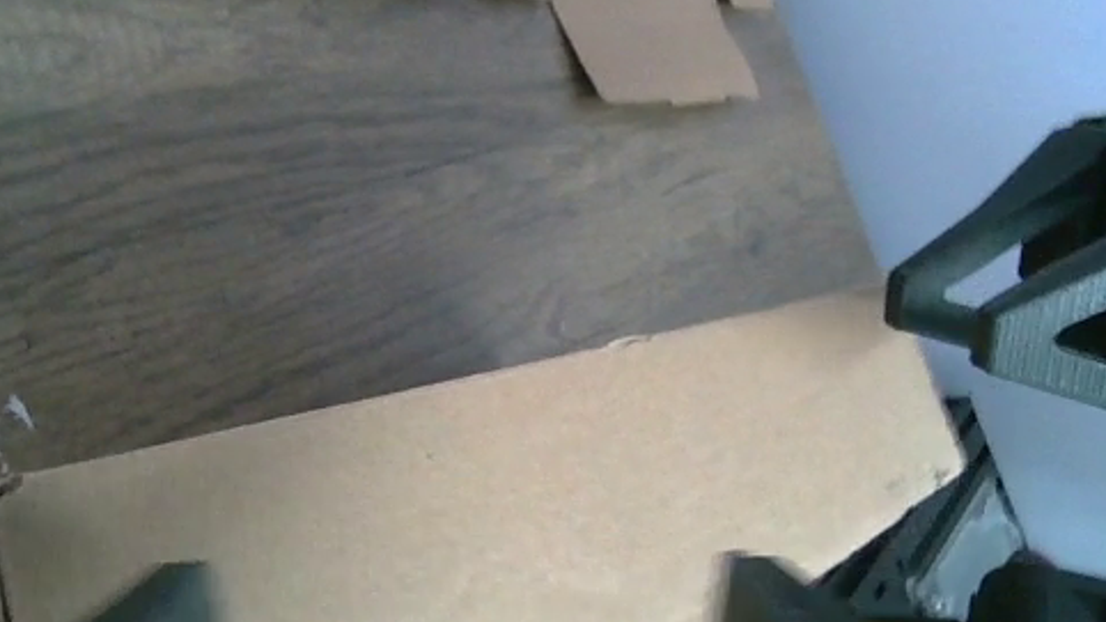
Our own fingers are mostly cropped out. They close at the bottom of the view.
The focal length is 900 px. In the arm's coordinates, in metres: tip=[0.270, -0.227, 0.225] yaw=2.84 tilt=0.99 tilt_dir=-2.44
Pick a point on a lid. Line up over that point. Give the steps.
Lid: at (409, 551)
Going straight down, the gripper lands at: (300, 612)
Error right in the image ≈ 0.018 m
Error up in the image ≈ 0.009 m
Image right, in the arm's axes = (cos(yaw), sin(yaw)) = (cos(2.84), sin(2.84)) = (-0.955, 0.297)
Image up, in the arm's axes = (-sin(yaw), cos(yaw)) = (-0.297, -0.955)
Move = error right × image right + error up × image up = 0.018 × (-0.955, 0.297) + 0.009 × (-0.297, -0.955) = (-0.020, -0.003) m
Goal = tip + move = (0.270, -0.227) + (-0.020, -0.003) = (0.250, -0.230) m
Distance to move = √((-0.020)² + (-0.003)²) = 0.02022 m
Lined up before the move (within 0.02 m)? 0.02022 ≥ 0.02, so no
